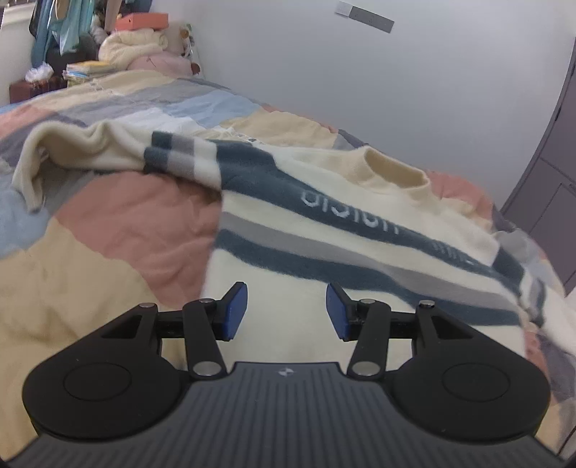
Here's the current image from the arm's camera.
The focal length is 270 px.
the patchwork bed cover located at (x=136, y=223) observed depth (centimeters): 24.7
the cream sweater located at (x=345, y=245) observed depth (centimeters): 31.8
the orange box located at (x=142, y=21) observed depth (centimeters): 119.6
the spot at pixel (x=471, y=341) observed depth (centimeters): 6.3
